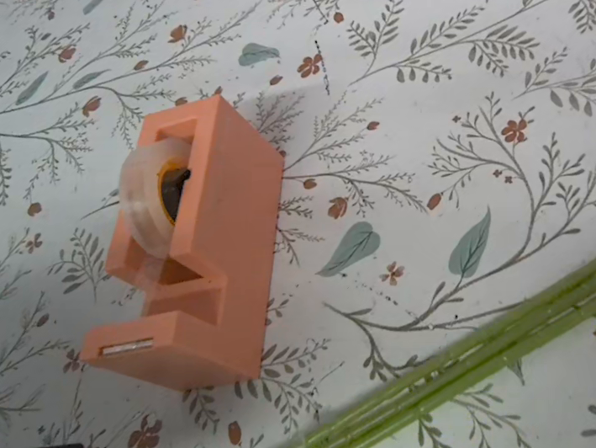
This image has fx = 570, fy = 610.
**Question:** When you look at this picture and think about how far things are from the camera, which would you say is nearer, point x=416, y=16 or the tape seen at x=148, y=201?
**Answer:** tape seen at x=148, y=201

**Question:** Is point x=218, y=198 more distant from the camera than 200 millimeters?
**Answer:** yes

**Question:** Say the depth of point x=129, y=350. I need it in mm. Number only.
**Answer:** 249

